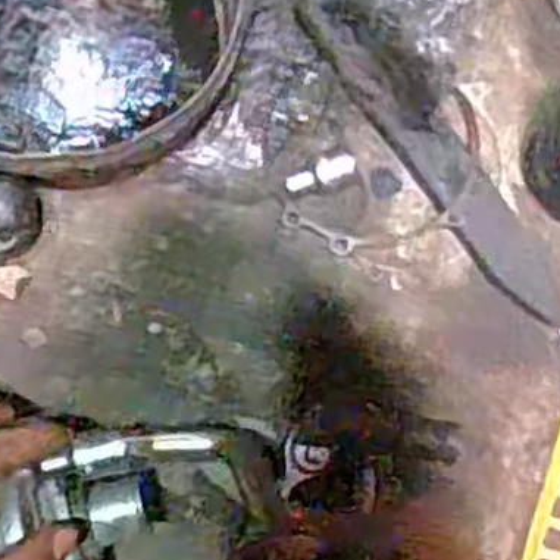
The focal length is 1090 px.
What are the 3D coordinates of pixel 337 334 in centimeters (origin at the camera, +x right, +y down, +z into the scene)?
(3.2, 3.0, 60.0)

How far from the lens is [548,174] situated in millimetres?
622

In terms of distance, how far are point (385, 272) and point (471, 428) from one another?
10.0 centimetres

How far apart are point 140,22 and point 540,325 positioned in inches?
10.98

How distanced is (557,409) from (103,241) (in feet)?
0.884

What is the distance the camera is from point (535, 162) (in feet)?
2.046

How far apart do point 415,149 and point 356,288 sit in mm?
82

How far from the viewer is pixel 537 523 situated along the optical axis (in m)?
0.600

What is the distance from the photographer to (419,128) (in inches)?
22.92

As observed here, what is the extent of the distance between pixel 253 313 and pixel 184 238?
2.20 inches

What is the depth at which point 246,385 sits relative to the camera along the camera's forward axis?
0.600m

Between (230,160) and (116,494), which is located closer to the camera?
(116,494)

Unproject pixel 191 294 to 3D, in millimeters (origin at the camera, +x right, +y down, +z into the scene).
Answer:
(-48, 8, 606)

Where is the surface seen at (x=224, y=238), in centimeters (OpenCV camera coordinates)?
(-3.1, -2.2, 60.5)

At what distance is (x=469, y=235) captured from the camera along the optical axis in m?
0.608

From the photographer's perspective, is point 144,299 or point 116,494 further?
point 144,299

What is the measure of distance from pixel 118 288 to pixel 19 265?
54 mm

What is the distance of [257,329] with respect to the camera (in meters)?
0.602

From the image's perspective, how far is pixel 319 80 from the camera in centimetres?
61.9

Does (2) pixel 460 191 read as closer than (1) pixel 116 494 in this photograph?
No

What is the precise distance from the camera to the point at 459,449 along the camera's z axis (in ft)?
1.977
